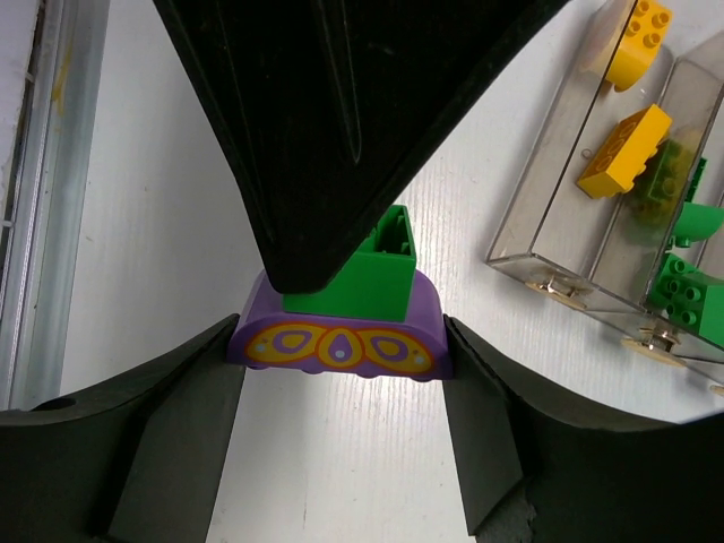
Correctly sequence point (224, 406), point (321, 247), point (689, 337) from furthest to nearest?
point (689, 337) → point (224, 406) → point (321, 247)

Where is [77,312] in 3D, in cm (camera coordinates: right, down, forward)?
(-17.7, 2.1, 27.2)

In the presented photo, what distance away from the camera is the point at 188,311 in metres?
0.282

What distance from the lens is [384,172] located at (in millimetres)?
83

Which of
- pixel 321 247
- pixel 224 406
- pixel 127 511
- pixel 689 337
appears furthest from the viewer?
pixel 689 337

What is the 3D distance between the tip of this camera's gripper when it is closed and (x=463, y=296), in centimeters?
17.8

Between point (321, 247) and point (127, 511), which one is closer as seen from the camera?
point (127, 511)

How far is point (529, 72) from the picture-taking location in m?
0.328

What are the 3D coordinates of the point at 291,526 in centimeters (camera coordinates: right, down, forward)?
(-4.6, 16.0, 28.4)

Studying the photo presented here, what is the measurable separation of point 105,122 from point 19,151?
0.175 feet

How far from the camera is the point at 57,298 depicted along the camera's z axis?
0.274 metres

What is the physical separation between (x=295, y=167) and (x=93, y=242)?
0.805ft

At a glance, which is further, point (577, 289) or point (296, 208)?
point (577, 289)

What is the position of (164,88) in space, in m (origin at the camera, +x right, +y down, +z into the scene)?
(-0.129, -0.124, 0.287)

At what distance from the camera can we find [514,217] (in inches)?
12.54

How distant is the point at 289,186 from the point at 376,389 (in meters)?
0.231

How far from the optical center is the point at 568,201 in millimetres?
327

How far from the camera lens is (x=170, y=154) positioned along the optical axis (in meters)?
0.285

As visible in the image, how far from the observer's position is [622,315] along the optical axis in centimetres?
28.2

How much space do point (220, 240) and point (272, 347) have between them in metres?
0.187

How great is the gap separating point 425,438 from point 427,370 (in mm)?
199

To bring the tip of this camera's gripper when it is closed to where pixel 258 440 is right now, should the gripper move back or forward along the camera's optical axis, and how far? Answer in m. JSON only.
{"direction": "forward", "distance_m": 0.134}

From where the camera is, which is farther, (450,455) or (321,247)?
(450,455)

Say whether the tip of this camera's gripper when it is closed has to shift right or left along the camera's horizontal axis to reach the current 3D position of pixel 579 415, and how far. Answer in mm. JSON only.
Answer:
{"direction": "right", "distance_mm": 42}

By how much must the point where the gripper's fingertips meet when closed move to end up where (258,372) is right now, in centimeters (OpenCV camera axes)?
(-6.1, 4.4, 13.7)

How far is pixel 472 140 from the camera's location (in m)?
0.318
